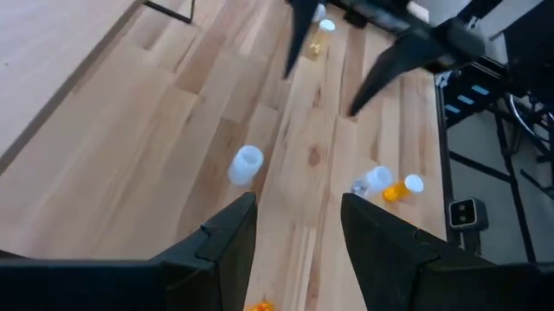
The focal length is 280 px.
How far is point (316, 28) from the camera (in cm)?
57.8
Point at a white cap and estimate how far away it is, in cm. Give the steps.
Pixel: (247, 162)
Opposite edges: (234, 158), (255, 173)
Size in pixels = √((255 − 234)² + (173 − 158)²) = 26 px
Real size ≈ 3.1 cm
Distance from the camera = focal length × real size / size in pixels = 280 × 3.1 / 26 = 33.4 cm
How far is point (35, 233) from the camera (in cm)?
28.5
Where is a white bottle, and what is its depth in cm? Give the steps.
Pixel: (370, 185)
Opposite edges: (365, 173), (378, 193)
Size in pixels = √((378 − 365)² + (193 − 173)²) = 24 px
Real size ≈ 3.3 cm
Distance from the camera = focal length × real size / size in pixels = 280 × 3.3 / 24 = 38.5 cm
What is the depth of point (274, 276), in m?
0.347
